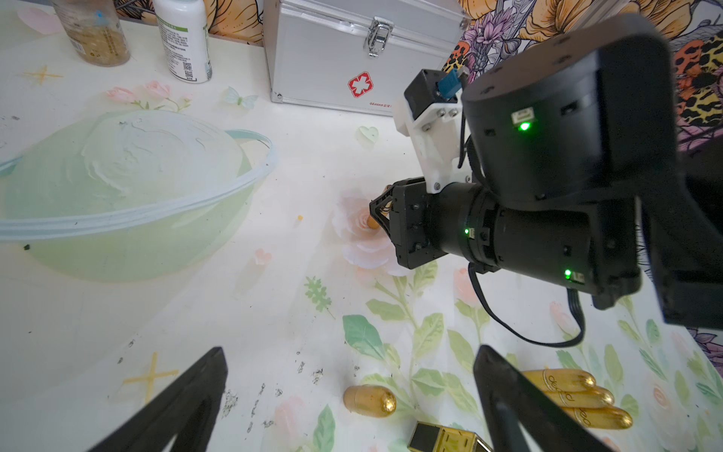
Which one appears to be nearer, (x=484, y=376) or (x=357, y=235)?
(x=484, y=376)

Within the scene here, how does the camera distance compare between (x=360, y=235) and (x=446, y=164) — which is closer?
(x=446, y=164)

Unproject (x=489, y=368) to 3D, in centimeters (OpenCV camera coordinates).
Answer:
(4.8, 4.9, 8.9)

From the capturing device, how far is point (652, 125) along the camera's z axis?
9.6cm

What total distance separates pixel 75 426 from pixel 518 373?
263mm

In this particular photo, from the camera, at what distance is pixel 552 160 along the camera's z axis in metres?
0.11

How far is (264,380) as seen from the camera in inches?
8.35

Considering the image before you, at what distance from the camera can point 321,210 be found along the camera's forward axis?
1.024ft

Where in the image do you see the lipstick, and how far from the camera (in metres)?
(372,223), 0.323 metres

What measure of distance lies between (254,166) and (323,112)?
0.15 meters

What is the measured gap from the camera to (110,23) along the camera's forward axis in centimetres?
28.0

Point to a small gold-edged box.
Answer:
[441,438]

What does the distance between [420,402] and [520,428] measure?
193 millimetres

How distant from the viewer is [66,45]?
0.30 meters

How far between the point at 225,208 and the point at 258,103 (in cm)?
17.0

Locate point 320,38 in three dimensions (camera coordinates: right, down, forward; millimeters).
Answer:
(-42, -210, 317)

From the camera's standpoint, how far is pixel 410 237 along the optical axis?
0.21 metres

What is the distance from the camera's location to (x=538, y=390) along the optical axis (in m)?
0.07

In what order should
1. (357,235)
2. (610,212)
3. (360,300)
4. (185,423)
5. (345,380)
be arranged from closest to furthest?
(185,423) < (610,212) < (345,380) < (360,300) < (357,235)
